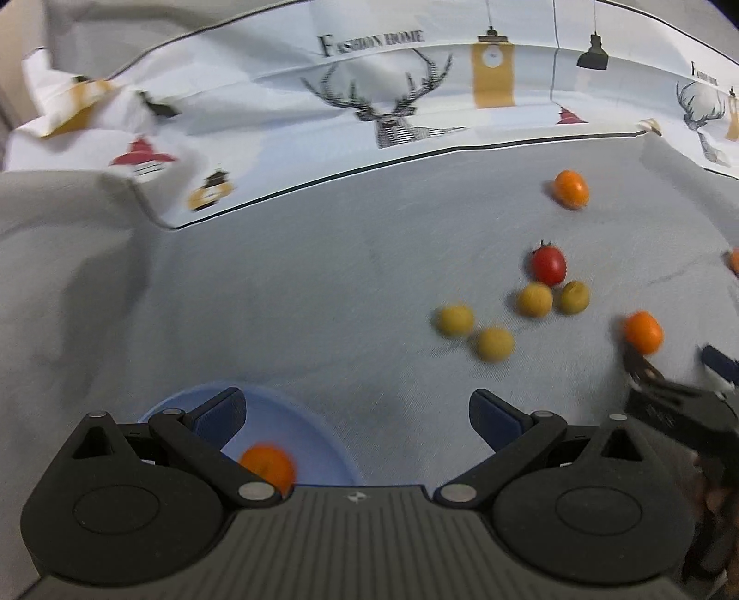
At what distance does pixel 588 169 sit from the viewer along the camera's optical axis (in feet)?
1.011

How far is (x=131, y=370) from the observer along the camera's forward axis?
25.0 centimetres

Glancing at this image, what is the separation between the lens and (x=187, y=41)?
0.894 ft

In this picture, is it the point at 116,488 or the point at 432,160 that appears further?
the point at 432,160

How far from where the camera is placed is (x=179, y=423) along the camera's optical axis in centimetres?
8.5

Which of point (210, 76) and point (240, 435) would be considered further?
point (210, 76)

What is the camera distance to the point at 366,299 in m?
0.272

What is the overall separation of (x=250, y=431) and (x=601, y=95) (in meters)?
0.611

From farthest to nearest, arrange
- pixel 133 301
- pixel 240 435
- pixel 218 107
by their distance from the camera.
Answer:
pixel 218 107 > pixel 133 301 > pixel 240 435

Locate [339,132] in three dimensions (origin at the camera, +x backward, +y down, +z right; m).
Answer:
(-0.383, -0.218, -0.026)

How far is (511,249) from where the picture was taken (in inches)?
10.96

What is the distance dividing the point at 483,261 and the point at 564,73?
0.345m

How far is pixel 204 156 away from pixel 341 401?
14.01 inches

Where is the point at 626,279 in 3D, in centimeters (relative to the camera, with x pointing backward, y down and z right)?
(-24.7, -2.8, 24.5)

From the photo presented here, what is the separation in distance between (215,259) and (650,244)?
0.446 metres

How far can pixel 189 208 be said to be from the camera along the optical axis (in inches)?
14.14

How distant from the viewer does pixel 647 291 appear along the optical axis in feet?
0.780

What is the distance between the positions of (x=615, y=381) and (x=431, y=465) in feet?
0.519

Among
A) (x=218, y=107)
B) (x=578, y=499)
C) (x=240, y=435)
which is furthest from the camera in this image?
(x=218, y=107)

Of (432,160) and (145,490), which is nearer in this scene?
(145,490)

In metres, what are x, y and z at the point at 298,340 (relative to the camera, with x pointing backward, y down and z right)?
(-0.261, 0.024, -0.048)

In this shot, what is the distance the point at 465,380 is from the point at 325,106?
1.181 feet

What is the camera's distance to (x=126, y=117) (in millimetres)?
274
